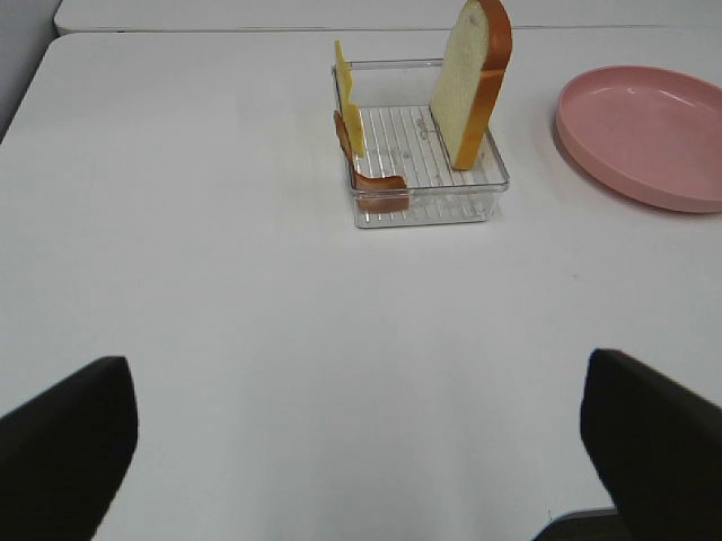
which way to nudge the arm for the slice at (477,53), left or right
right

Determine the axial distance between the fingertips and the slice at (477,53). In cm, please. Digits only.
39.2

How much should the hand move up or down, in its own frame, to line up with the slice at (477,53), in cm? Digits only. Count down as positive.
-5.7

